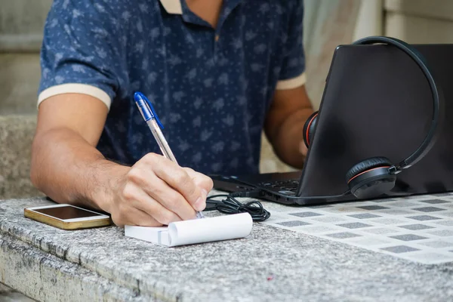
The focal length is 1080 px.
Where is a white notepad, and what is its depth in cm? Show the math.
Position in the image: (194, 231)
Edge pixels: (126, 235), (251, 225)
Span in the image = sqrt((251 - 126)**2 + (235 - 225)**2) = 125 px
True span ~ 13.0 cm
Distance from the camera = focal length * true span / span in the image = 1080 * 13.0 / 125 = 112.3 cm
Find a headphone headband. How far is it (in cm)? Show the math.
Position in the image: (434, 92)
Edge pixels: (398, 39), (426, 152)
Span in the image = sqrt((426 - 398)**2 + (152 - 39)**2) = 116 px
True span ~ 13.5 cm
Distance from the camera = focal length * true span / span in the image = 1080 * 13.5 / 116 = 125.7 cm
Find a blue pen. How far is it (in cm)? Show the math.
Position in the image: (155, 128)
Edge pixels: (137, 92), (201, 217)
Span in the image = sqrt((201 - 137)**2 + (217 - 92)**2) = 140 px
True span ~ 16.0 cm
Distance from the camera = focal length * true span / span in the image = 1080 * 16.0 / 140 = 123.4 cm
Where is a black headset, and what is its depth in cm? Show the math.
Position in the image: (381, 166)
Edge pixels: (363, 198), (417, 53)
Span in the image = sqrt((417 - 363)**2 + (198 - 53)**2) = 155 px
True span ~ 18.0 cm
Distance from the camera = focal length * true span / span in the image = 1080 * 18.0 / 155 = 125.4 cm
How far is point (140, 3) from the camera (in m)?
1.665
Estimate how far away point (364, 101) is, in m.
1.274
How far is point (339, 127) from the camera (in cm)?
127.1
